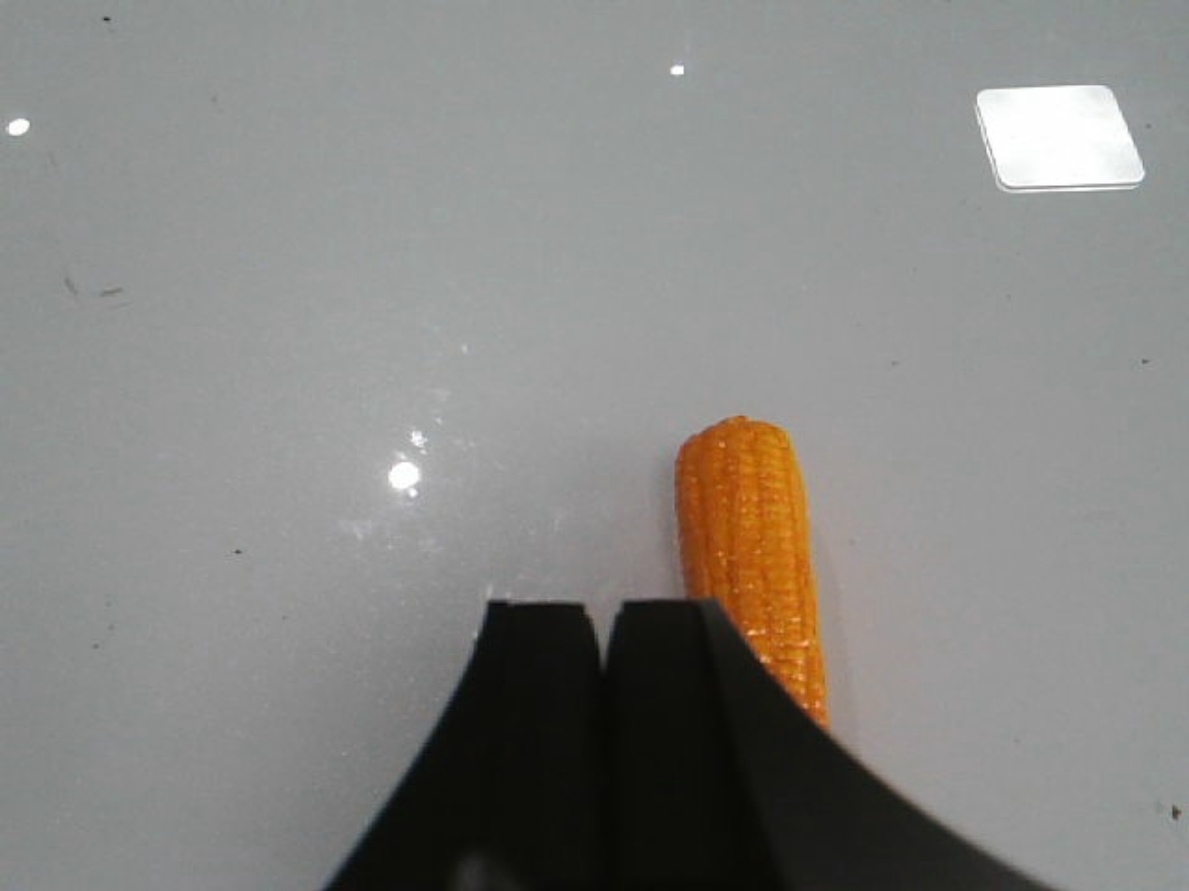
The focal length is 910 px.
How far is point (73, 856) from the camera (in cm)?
29.5
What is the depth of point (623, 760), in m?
0.091
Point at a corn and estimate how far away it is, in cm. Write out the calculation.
Pixel: (740, 492)
Edge pixels: (685, 581), (811, 568)
Span in pixels = sqrt((811 - 685)^2 + (581 - 568)^2) = 127 px
Actual span: about 4.0 cm
Depth = focal length * actual span / span in pixels = 910 * 4.0 / 127 = 28.7 cm
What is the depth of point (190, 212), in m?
0.448
